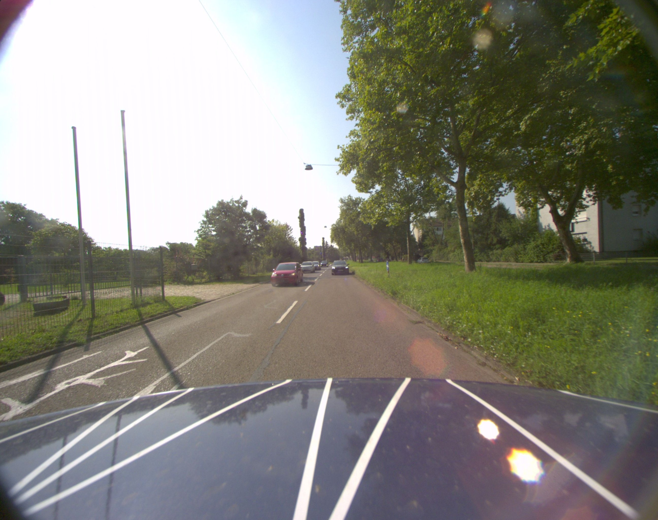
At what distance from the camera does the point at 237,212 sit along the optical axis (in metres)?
22.9

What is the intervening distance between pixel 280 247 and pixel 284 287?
89.1ft

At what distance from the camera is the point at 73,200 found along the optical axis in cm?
857

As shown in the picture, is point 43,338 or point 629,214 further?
point 629,214

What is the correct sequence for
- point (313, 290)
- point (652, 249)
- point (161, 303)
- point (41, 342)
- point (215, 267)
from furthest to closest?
point (652, 249) > point (215, 267) > point (313, 290) > point (161, 303) > point (41, 342)

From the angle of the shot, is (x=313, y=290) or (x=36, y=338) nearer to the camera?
(x=36, y=338)

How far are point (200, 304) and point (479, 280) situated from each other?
1007 centimetres

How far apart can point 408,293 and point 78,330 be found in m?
9.11

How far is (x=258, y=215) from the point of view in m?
24.8

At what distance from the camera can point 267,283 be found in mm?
17191

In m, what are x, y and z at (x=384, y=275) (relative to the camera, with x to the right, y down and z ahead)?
(3.50, 0.81, 15.02)

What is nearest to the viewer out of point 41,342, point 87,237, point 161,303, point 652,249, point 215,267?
point 41,342

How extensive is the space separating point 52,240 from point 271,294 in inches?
1627

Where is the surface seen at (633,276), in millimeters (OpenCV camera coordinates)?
(9690, 439, 7376)

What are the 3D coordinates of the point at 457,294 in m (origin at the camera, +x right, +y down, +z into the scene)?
(3.41, 0.86, 6.18)

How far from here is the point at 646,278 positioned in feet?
22.6

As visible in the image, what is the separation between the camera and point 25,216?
45.5 meters

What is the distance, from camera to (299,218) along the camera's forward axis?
4416cm

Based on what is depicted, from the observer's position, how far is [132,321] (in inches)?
245

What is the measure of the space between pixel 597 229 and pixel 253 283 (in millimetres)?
38161

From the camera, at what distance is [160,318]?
22.4ft

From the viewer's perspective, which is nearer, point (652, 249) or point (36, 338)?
point (36, 338)

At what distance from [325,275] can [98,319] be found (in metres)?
19.6
